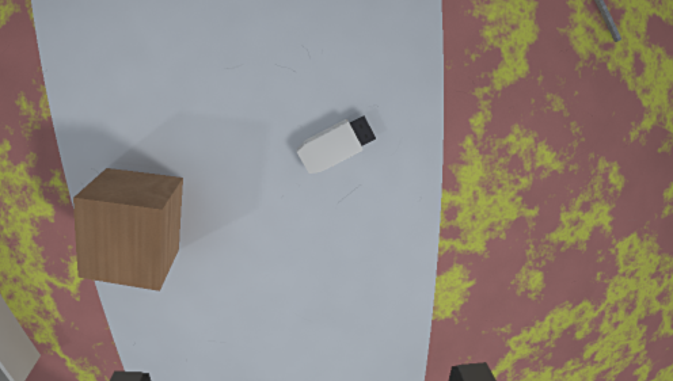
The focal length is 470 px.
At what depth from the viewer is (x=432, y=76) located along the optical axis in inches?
9.81

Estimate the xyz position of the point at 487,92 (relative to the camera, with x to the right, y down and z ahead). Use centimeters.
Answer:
(8.6, -5.6, 25.5)

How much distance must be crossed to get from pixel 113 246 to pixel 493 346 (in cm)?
26.4

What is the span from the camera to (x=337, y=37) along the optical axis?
23.8cm

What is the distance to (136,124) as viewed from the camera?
0.801ft

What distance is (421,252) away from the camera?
0.287 m

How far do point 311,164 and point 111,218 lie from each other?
108 millimetres

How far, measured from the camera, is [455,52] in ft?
0.806

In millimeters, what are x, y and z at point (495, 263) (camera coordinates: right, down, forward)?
(105, 45, 294)

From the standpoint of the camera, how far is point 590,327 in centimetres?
32.3

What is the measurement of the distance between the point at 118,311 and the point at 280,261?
4.65 inches

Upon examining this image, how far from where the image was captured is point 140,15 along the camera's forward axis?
224 mm

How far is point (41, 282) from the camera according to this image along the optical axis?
0.274 meters

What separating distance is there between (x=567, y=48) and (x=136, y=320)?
323mm
